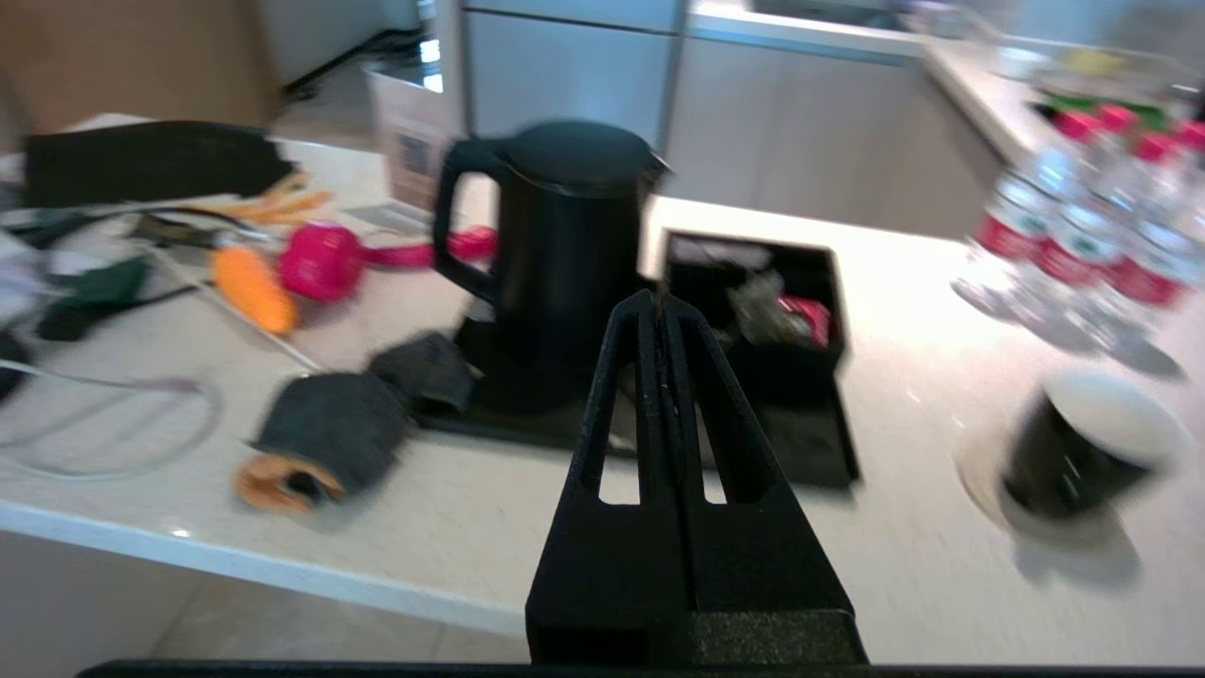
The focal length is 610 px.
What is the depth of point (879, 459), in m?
0.509
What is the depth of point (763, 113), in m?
1.885
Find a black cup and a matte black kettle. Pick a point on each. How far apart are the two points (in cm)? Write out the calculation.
Black cup: pixel (1102, 436), depth ≈ 44.5 cm
Matte black kettle: pixel (575, 170), depth ≈ 45.5 cm
Difference in the image plane ≈ 43.6 cm
Depth difference = 45.5 - 44.5 = 1.0 cm
Straight-line distance = √(difference in the image plane² + depth difference²) = √(43.6² + 1.0²) = 43.6 cm
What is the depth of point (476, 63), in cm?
187.7
